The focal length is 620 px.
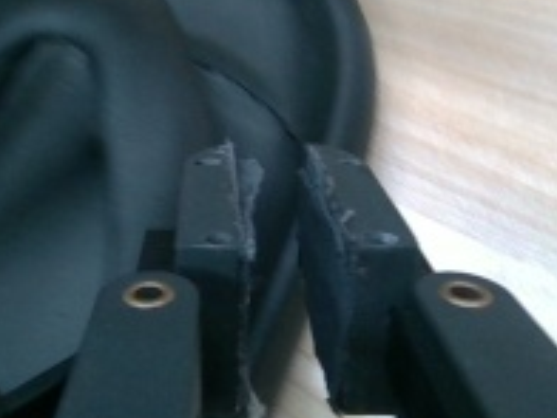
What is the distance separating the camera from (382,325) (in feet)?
0.261

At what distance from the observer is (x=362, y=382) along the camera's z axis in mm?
82

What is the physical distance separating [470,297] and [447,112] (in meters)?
0.117

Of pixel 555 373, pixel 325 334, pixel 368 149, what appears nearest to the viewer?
pixel 555 373

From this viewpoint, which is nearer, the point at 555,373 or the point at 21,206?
the point at 555,373

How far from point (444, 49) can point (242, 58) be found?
63mm

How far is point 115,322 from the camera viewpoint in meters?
0.066

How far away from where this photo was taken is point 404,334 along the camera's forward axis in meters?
0.074

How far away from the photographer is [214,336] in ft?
0.262

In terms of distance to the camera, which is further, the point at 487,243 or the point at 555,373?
the point at 487,243

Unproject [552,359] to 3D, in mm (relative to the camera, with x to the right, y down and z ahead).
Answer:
(27, 15, 64)

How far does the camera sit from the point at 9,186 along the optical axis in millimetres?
171

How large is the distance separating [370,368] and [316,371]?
74mm

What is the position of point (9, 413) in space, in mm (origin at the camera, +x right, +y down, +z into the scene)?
(-26, 20, 60)

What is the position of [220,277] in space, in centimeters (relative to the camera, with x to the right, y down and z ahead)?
(-0.7, 0.8, 7.8)

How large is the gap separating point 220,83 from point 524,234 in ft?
0.295

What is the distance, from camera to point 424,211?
0.559 feet

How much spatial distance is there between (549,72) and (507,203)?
0.044 meters

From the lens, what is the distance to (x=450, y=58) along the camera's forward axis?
7.49 inches

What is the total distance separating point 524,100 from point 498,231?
0.136ft

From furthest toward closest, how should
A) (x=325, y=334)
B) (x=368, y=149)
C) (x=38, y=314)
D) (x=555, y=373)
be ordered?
(x=368, y=149)
(x=38, y=314)
(x=325, y=334)
(x=555, y=373)

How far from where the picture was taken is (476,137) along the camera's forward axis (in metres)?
0.178

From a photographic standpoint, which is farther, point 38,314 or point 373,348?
point 38,314
